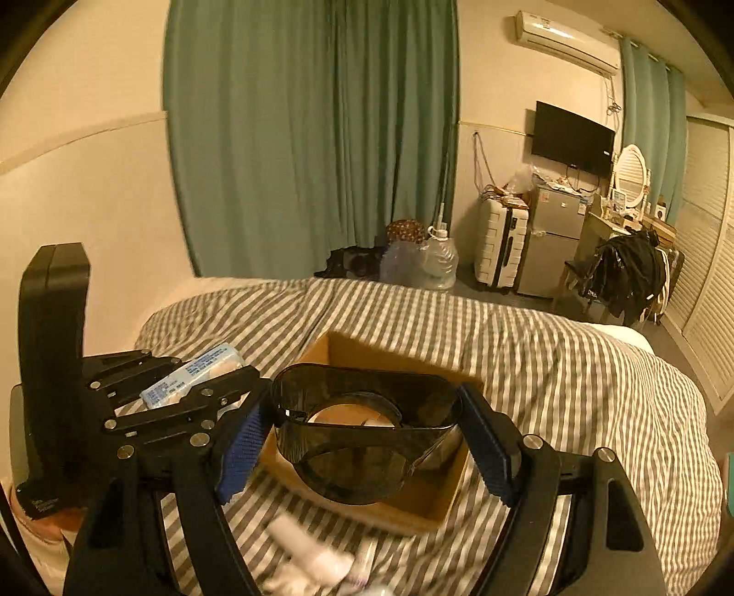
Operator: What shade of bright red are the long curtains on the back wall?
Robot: They're green, not red.
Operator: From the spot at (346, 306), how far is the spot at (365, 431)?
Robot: Straight line: 0.45 m.
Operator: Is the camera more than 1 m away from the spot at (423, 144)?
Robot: Yes
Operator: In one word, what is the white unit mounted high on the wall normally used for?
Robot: Cooling
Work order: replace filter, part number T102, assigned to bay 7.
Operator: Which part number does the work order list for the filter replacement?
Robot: The work order lists part number T102.
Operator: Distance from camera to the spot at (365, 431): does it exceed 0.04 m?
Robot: Yes
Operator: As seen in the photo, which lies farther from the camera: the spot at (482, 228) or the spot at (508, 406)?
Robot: The more distant is the spot at (482, 228).
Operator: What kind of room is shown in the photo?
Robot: It is a bedroom, with a bed in the foreground.
